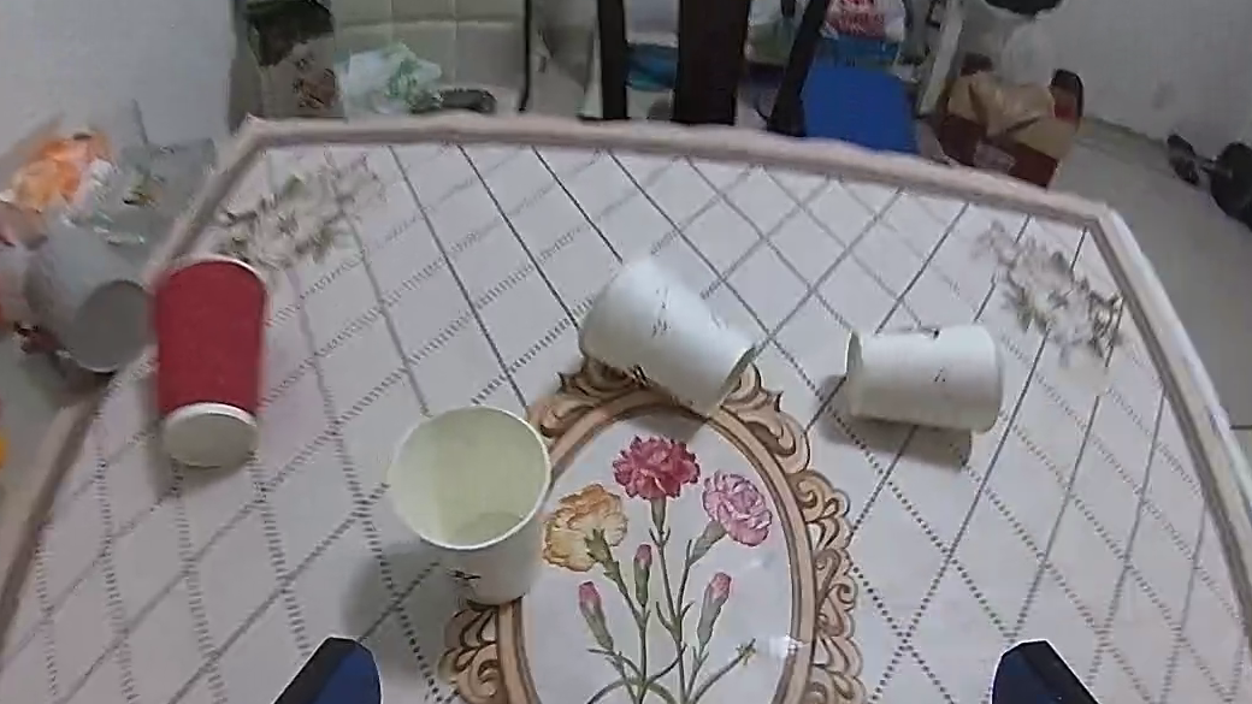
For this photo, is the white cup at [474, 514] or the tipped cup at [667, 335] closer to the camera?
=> white cup
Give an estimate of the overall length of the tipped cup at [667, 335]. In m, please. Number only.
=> 0.095
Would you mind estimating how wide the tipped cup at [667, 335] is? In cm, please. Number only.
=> 6.0
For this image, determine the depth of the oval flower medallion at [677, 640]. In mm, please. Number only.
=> 370
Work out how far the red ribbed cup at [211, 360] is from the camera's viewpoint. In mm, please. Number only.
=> 367
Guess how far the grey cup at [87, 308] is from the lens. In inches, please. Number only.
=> 14.9
